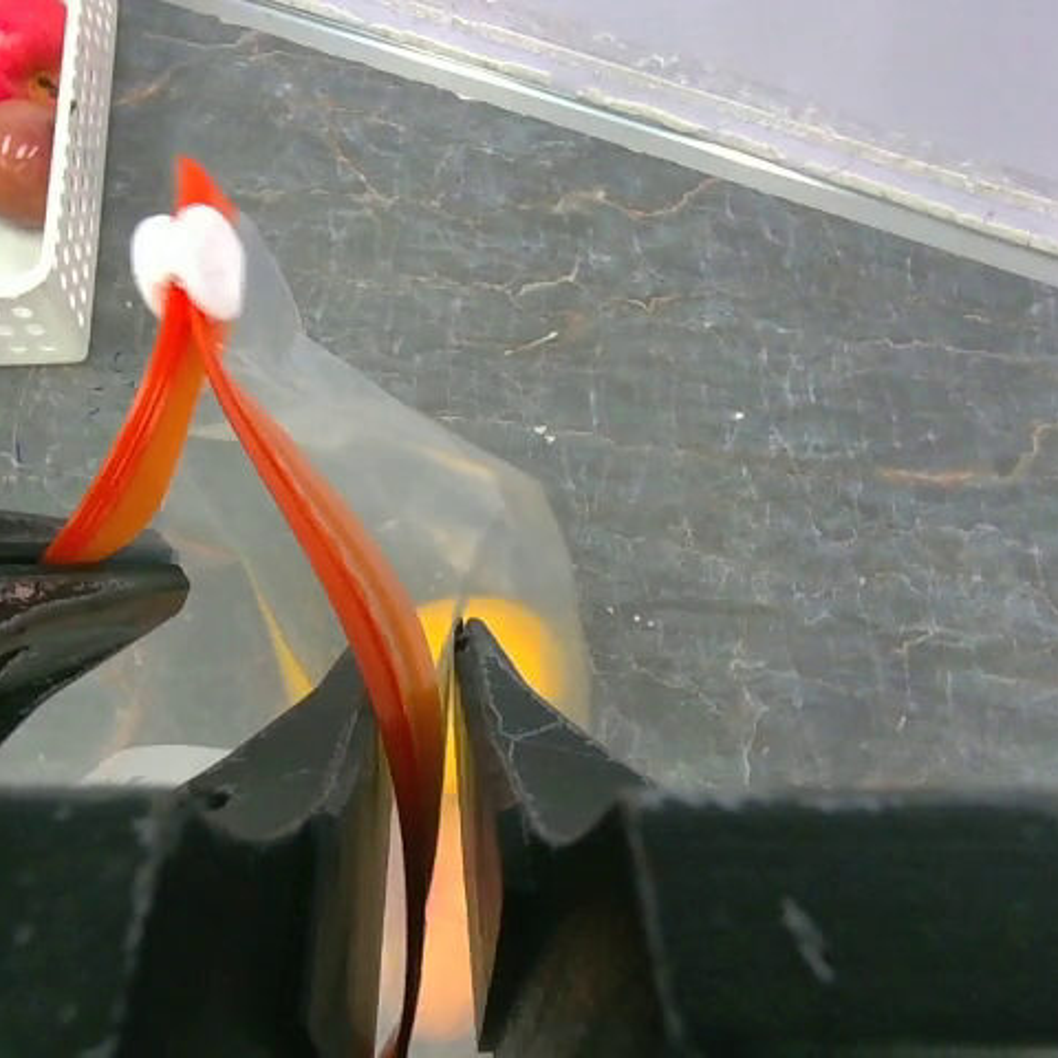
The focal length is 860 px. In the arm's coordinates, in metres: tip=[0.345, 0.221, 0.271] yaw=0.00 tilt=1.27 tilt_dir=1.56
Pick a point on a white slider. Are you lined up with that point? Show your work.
White slider: pixel (192, 247)
Where the gripper would land, going straight down: (399, 783)
Error right in the picture ≈ -0.034 m
Error up in the picture ≈ 0.040 m
Picture right, in the arm's axes = (cos(yaw), sin(yaw)) = (cos(0.00), sin(0.00)) = (1.000, 0.000)
Picture up, in the arm's axes = (-sin(yaw), cos(yaw)) = (0.000, 1.000)
Move = error right × picture right + error up × picture up = -0.034 × (1.000, 0.000) + 0.040 × (0.000, 1.000) = (-0.034, 0.040) m
New position = tip + move = (0.345, 0.221) + (-0.034, 0.040) = (0.311, 0.261) m
Length of the move = √((-0.034)² + 0.040²) = 0.052 m
Lined up (within 0.02 m)? 0.052 ≥ 0.02, so no
